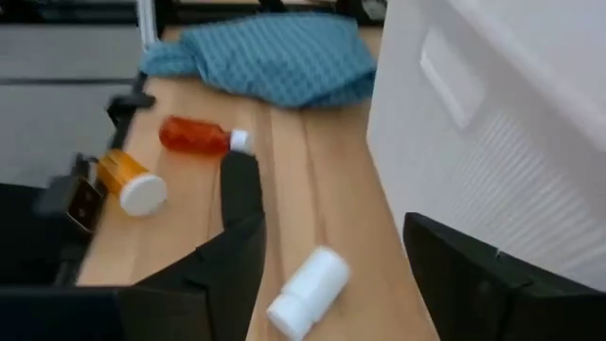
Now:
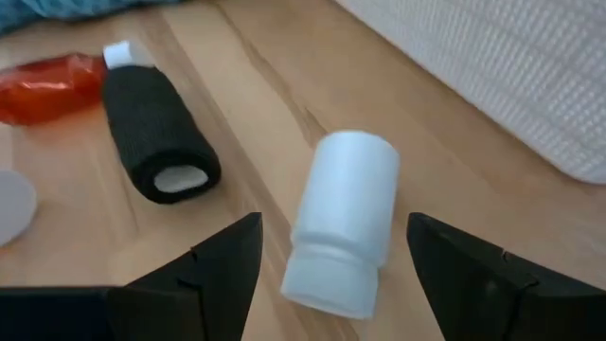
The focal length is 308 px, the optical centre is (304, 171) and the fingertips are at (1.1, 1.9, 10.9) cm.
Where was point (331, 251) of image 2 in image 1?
[297, 304]
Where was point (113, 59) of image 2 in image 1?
[235, 142]
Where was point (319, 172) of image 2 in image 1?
[308, 265]
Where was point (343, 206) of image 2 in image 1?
[311, 287]
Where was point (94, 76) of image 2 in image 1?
[221, 143]
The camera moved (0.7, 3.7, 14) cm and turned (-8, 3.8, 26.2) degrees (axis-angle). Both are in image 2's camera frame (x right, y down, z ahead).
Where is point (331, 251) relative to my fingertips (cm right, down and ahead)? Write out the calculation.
Match in image 1: (297, 304)
Lens distortion: small
Without the rotation = (297, 304) rotated by (8, -3.8, -26.2) degrees = (325, 251)
Disparity in x = 325 − 331 = -6 px, too small to triangulate
Estimated depth ≈ 11.0 cm
Right of the camera = (x − centre x) × depth ÷ focal length = (331 − 304) × 11.0 ÷ 308 = 1.0 cm
Down from the camera = (y − centre y) × depth ÷ focal length = (251 − 171) × 11.0 ÷ 308 = 2.9 cm
From the fingertips = (right, down, depth) − fingertips = (1.0, 2.9, 11.0) − (1.1, 1.9, 10.9) = (-0.1, 1.0, 0.1) cm
If I closed now, would that point be between the fingertips? yes
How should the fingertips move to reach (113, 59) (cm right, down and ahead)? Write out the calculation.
Match in image 1: (235, 142)
Lens distortion: small
Without the rotation = (235, 142) rotated by (8, -3.8, -26.2) degrees = (197, 138)
Disparity in x = 197 − 113 = 84 px
Pixels from centre = 197 − 304 = -107 px
Depth = (focal length × move right − pixels from centre × move ahead) ÷ disparity = (308 × 0.7 − (-107) × 14) ÷ 84 = (215.6 − (-1498)) ÷ 84 = 1713.6 ÷ 84 = 20.4 cm
Right of the camera ≈ -12.8 cm
Down from the camera ≈ -7.6 cm
From the fingertips = (right, down, depth) − fingertips = (-12.8, -7.6, 20.4) − (1.1, 1.9, 10.9) = (-13.9, -9.5, 9.5) cm
If I closed now, would that point be between the fingertips? no
